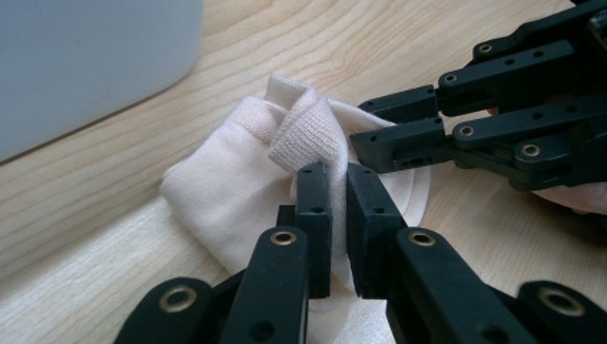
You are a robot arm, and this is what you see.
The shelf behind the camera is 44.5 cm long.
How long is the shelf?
44.5 cm
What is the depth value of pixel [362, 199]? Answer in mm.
82 millimetres
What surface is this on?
A light wood-grain surface
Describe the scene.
Two black grippers with jointed fingers are at a pale, folded piece of fabric, one from the bottom of the view and one from the right. The fabric rests on a light wood-grain surface. Part of a smooth, pale object with a rounded corner shows at the upper left.
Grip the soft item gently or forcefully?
Gently
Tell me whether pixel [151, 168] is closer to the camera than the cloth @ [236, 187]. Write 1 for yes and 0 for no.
0
